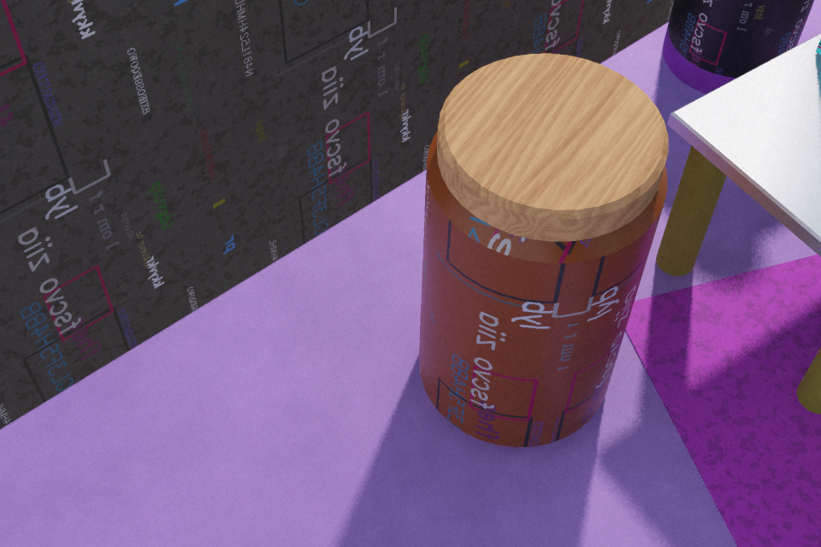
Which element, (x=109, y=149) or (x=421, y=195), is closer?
(x=421, y=195)

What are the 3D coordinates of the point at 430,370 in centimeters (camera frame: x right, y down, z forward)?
(0.8, 4.0, 44.3)

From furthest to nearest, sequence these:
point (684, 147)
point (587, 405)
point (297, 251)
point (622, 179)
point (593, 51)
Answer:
point (593, 51) > point (684, 147) > point (297, 251) > point (587, 405) > point (622, 179)

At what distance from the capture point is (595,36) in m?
0.969

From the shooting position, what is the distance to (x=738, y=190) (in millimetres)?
542

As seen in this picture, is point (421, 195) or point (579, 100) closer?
point (579, 100)

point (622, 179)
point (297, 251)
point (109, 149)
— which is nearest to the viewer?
point (622, 179)

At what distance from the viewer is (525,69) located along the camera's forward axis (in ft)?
1.227

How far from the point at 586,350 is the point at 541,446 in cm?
7.3

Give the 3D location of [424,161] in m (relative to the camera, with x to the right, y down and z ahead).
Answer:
(0.012, -0.094, 0.913)

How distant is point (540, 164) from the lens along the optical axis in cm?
34.7

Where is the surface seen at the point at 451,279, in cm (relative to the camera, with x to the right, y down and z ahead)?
(1.4, 0.2, 38.1)

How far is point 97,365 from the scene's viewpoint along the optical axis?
793 millimetres

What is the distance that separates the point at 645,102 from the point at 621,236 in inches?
1.90

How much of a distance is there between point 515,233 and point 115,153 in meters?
0.393

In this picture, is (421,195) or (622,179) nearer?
(622,179)

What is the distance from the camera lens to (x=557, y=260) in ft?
1.143

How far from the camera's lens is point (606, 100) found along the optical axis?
365 millimetres

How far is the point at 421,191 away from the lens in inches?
21.20

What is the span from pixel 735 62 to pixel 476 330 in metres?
0.259

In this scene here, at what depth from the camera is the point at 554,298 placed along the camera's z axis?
0.364 m

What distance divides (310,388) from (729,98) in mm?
212
